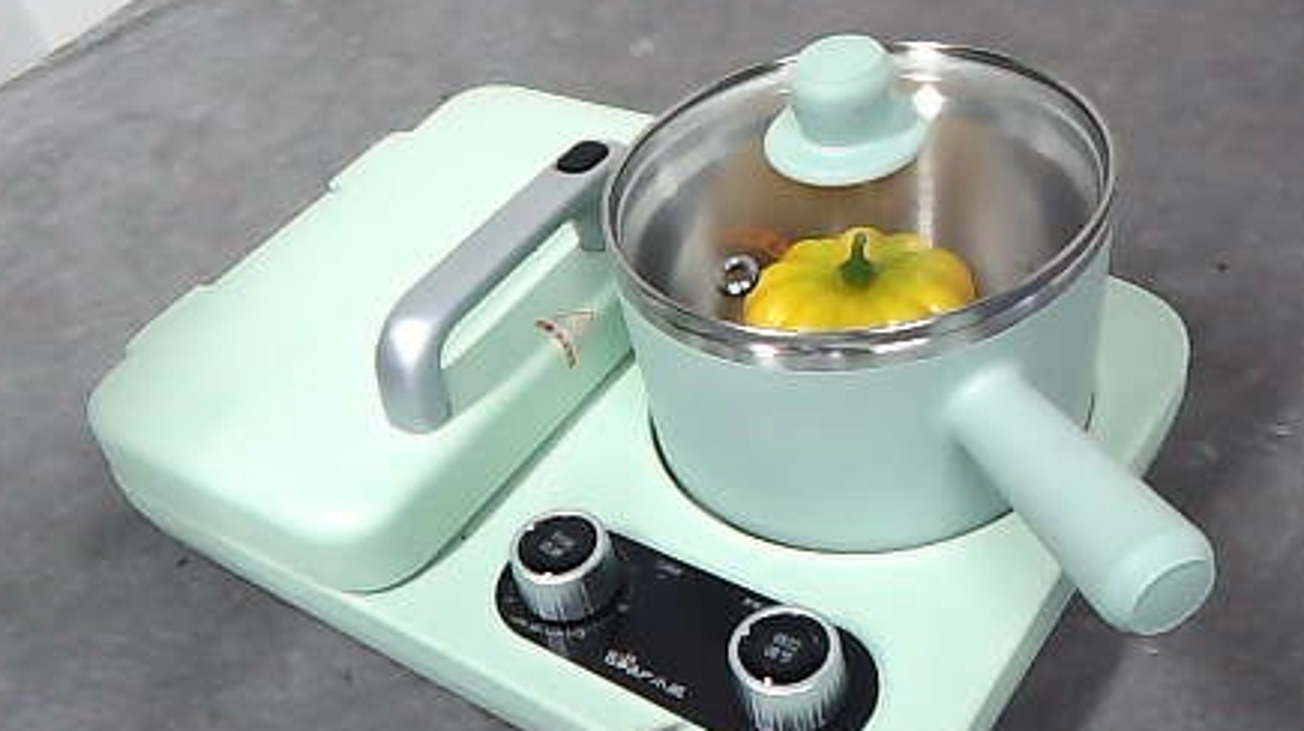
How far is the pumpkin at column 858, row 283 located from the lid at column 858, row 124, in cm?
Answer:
6.5 centimeters
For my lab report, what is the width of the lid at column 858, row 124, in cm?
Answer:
9.5 centimeters
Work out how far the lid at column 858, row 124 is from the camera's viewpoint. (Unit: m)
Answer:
0.391 meters
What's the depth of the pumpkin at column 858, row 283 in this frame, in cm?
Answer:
44.1 centimeters
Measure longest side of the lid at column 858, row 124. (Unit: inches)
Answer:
5.9 inches
